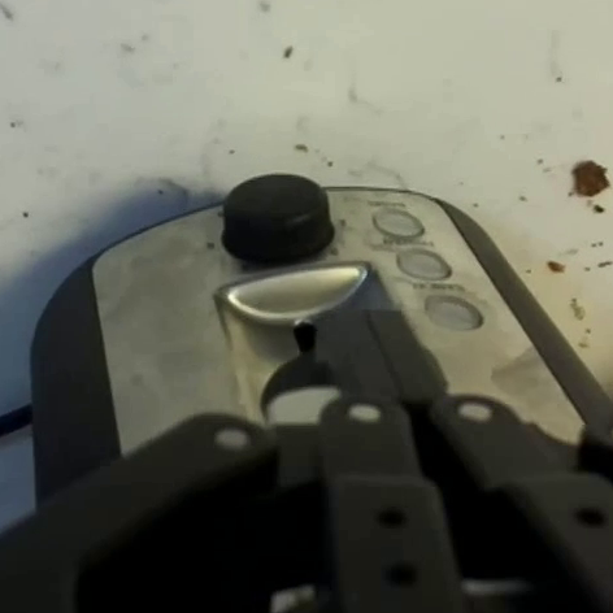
Input: What distance separates the black knob @ (278, 224) from the camera, in meters?
Output: About 0.235 m
Input: Give your best guess for how wide the black knob @ (278, 224) is. I need it in meters.
Output: About 0.027 m
